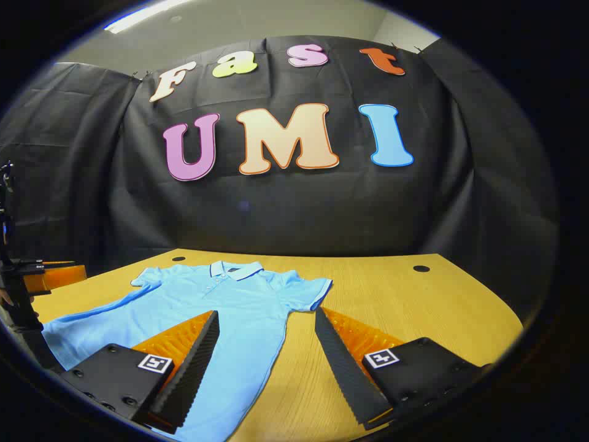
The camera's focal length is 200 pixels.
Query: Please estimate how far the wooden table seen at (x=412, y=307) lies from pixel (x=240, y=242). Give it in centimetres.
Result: Around 63.3 centimetres.
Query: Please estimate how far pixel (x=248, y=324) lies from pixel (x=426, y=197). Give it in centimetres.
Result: Around 69.1 centimetres.
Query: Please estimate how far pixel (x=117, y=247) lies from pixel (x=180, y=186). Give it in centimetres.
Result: Around 60.0 centimetres.
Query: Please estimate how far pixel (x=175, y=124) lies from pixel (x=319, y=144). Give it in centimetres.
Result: Around 65.2 centimetres.
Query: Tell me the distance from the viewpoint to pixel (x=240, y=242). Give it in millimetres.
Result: I'd say 738 millimetres.
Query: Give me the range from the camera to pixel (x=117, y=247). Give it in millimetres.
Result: Pixel (x=117, y=247) sits about 747 millimetres away.
